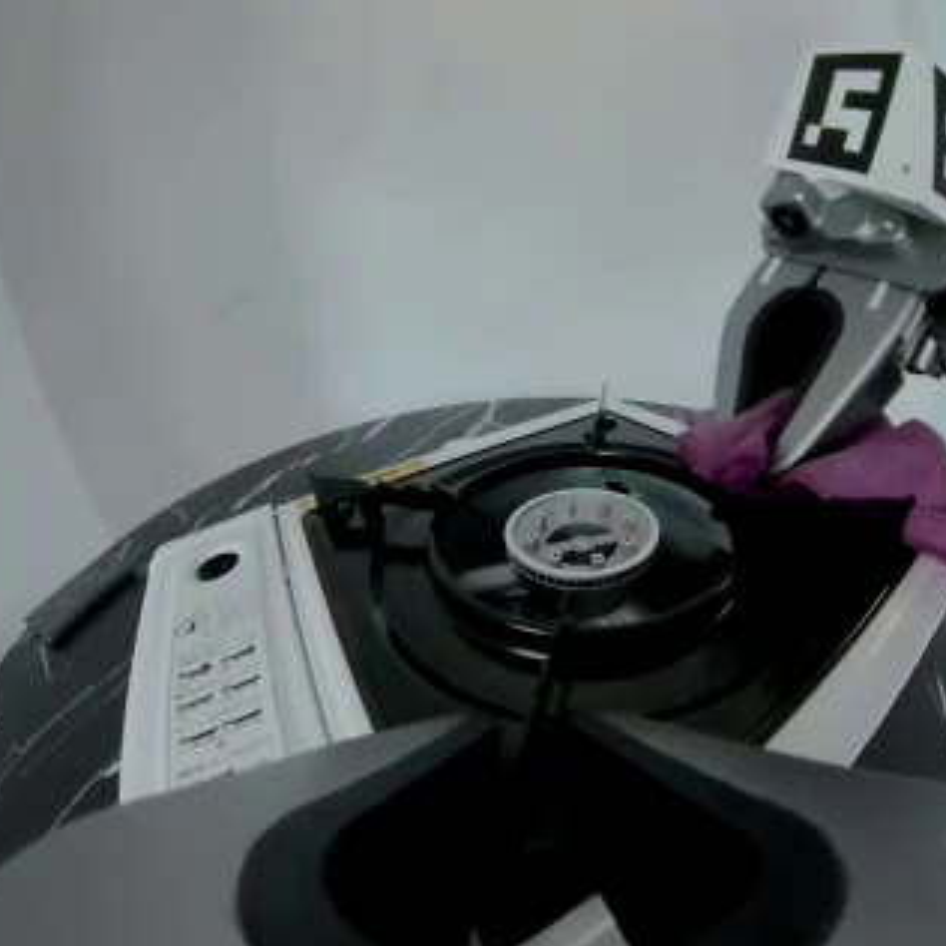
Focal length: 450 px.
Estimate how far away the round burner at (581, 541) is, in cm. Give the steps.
Actual size ≈ 6.6 cm
Endpoints: (504, 541), (660, 541)
Size in the image = 660 - 504 = 156 px
Depth = focal length * actual size / size in the image = 450 * 6.6 / 156 = 19.0 cm
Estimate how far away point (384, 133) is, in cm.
58.9
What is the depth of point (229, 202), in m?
0.564
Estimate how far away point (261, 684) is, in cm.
13.2
